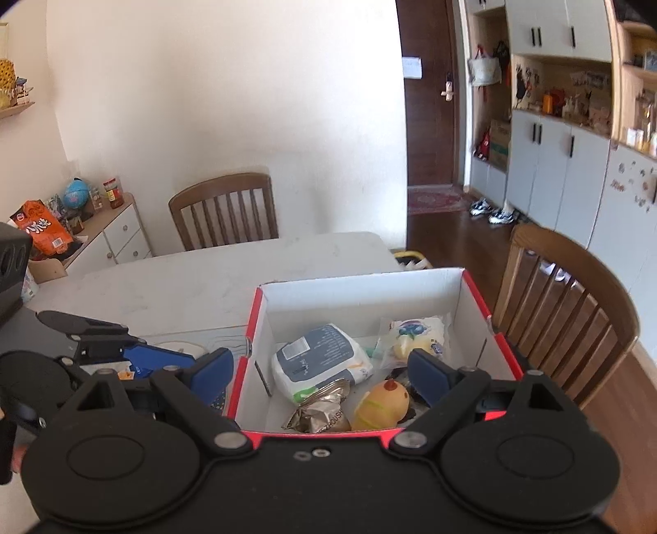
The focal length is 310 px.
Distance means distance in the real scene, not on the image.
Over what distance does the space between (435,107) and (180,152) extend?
2.501 metres

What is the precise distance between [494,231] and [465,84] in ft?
4.756

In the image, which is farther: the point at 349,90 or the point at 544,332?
the point at 349,90

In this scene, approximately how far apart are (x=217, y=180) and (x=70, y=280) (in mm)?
725

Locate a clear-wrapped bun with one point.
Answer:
[419, 335]

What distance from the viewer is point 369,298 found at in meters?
0.409

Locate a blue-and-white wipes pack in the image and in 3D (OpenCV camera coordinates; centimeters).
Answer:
(316,357), at (-0.7, 9.7, 37.0)

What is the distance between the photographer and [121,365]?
43.6cm

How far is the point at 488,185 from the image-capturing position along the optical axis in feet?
8.064

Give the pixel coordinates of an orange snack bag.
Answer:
(43, 232)

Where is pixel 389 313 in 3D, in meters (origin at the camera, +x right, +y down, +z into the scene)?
(0.094, 0.048, 0.424)

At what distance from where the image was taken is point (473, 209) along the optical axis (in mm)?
2436

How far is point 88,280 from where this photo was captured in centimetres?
69.7

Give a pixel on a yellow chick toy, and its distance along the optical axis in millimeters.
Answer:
(382, 405), 276 millimeters

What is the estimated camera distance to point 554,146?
145.9 centimetres

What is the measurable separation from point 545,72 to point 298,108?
7.060 ft

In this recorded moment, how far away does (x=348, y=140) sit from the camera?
1.210 metres

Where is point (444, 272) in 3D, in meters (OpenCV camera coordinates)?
(0.162, -0.010, 0.383)

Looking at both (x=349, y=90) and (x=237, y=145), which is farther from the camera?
(x=237, y=145)

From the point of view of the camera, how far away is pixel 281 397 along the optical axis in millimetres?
376

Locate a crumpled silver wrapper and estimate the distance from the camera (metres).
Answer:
[320,413], 0.300 metres

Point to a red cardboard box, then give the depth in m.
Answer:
(361, 288), 0.400 m

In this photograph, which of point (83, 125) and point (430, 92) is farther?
point (430, 92)
